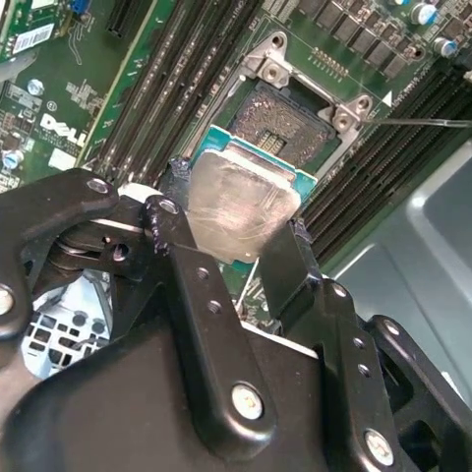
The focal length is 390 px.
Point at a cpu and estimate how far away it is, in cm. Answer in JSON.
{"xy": [239, 203], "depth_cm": 14.3}
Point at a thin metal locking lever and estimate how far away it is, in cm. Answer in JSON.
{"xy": [440, 122], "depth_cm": 20.4}
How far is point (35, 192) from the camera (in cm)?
8.9
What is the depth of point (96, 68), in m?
0.20
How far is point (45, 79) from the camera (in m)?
0.20
